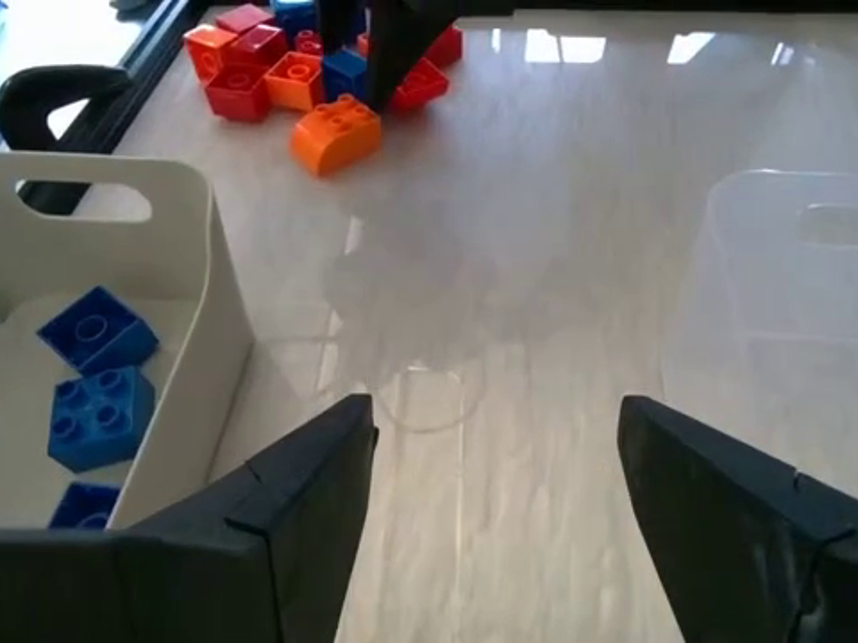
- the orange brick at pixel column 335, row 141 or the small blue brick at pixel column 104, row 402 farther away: The orange brick
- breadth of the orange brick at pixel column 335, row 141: 54 mm
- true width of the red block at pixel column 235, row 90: 37 mm
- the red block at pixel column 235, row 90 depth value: 354 mm
